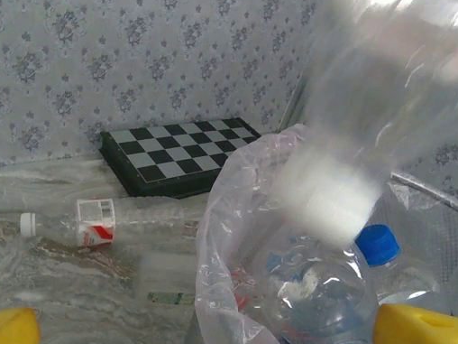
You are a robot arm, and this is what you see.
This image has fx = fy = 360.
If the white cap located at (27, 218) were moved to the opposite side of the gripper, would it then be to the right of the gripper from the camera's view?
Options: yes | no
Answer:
yes
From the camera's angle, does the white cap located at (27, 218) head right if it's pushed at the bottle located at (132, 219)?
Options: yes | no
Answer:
yes
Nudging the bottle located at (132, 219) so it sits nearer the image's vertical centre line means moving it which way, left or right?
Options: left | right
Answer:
right
